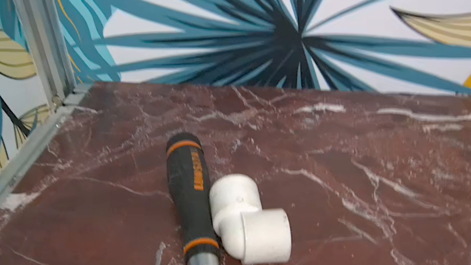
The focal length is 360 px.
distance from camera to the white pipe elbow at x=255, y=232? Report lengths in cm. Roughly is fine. 24
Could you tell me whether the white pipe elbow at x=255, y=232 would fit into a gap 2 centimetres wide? no
